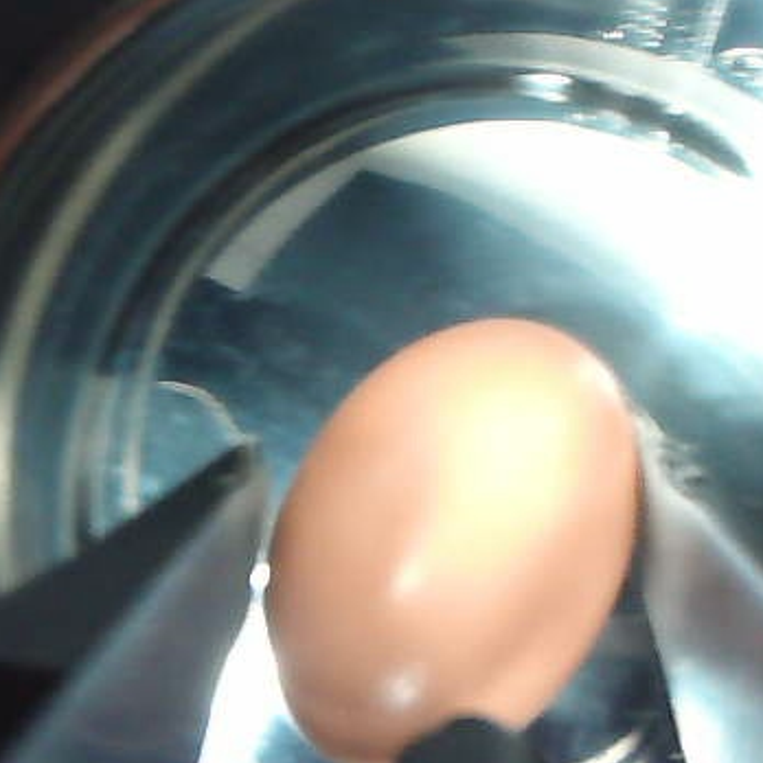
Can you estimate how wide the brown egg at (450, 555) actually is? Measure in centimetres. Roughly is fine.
4 centimetres
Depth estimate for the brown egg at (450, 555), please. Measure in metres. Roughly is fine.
0.10 metres
